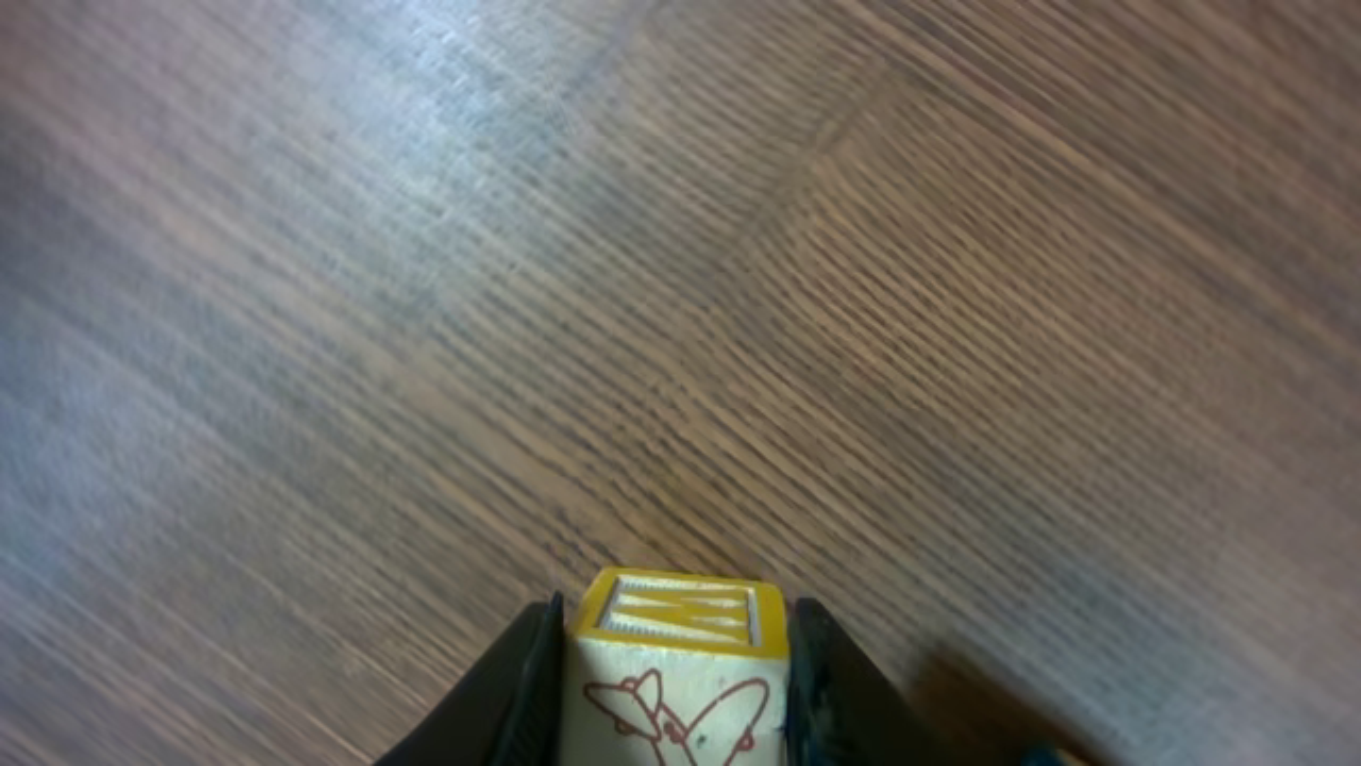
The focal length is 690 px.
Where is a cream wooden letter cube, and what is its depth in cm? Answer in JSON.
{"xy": [677, 645], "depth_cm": 8.2}
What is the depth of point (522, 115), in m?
0.113
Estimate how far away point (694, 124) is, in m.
0.112
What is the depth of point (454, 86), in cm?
11.4
